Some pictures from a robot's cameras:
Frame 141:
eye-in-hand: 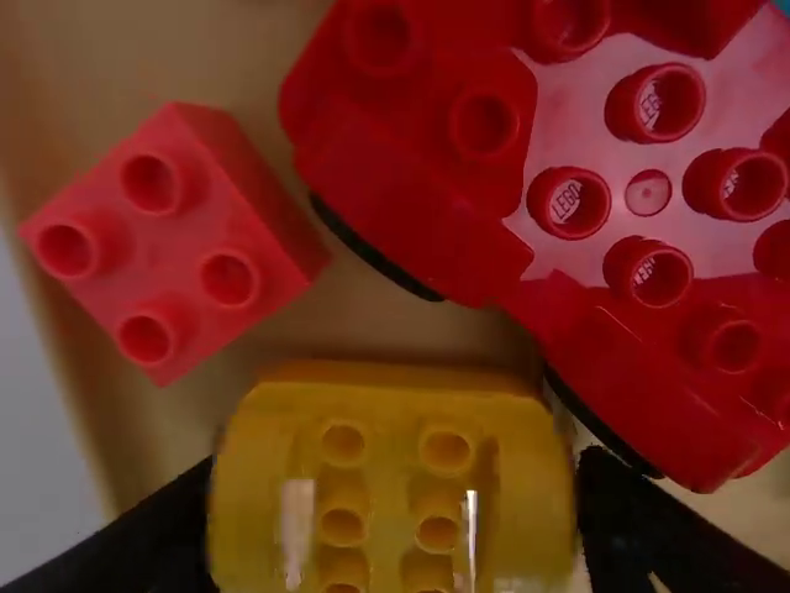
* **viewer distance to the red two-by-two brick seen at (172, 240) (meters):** 0.071
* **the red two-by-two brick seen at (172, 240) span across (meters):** 0.037
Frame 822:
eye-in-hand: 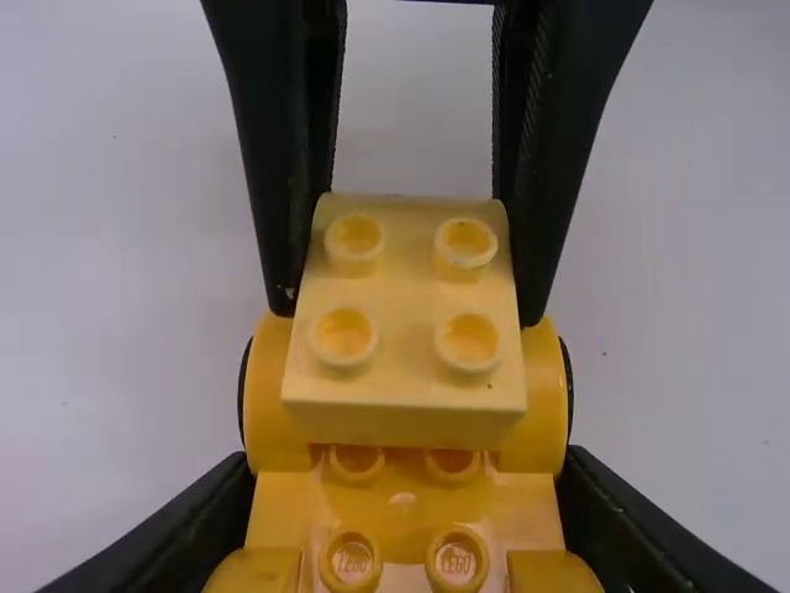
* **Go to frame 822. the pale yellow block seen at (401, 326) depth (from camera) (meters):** 0.070
